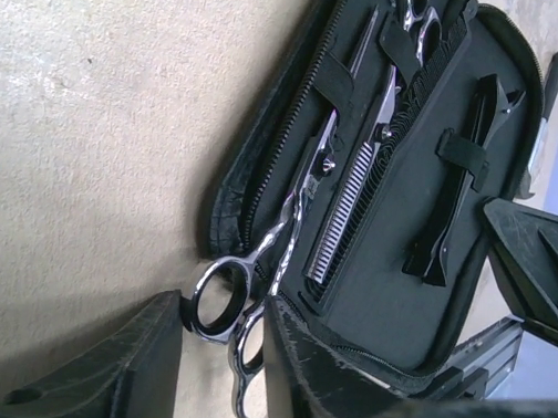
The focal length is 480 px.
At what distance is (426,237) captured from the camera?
25.1cm

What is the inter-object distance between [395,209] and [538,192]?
0.455 meters

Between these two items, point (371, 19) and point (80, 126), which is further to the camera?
point (371, 19)

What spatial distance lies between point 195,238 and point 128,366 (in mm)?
71

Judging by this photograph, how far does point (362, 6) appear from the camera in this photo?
0.189 metres

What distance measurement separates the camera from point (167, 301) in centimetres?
12.8

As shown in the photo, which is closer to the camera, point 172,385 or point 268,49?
point 172,385

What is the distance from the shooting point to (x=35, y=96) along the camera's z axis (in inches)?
4.09

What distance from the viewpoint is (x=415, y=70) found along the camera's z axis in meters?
0.231

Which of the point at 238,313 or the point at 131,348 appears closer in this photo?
the point at 131,348

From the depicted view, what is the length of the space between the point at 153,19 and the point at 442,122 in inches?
7.25

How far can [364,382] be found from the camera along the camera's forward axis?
0.267ft

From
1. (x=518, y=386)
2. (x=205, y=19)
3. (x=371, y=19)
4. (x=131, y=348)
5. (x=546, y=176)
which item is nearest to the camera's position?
(x=131, y=348)

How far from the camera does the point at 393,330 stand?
0.807 ft

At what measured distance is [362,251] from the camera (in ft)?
0.750

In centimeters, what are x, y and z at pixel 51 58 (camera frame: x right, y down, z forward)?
(-5.2, -3.4, 10.5)

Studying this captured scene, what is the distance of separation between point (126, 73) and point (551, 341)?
286mm

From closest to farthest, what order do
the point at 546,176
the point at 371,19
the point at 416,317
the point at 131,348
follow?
1. the point at 131,348
2. the point at 371,19
3. the point at 416,317
4. the point at 546,176

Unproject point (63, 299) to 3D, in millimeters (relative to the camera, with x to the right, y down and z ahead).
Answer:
(-56, 23, 118)

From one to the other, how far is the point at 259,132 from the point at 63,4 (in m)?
0.068

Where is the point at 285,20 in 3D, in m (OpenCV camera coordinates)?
(0.002, -0.065, 0.168)

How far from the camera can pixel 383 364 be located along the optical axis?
239mm

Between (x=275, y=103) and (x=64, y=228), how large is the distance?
0.078 metres
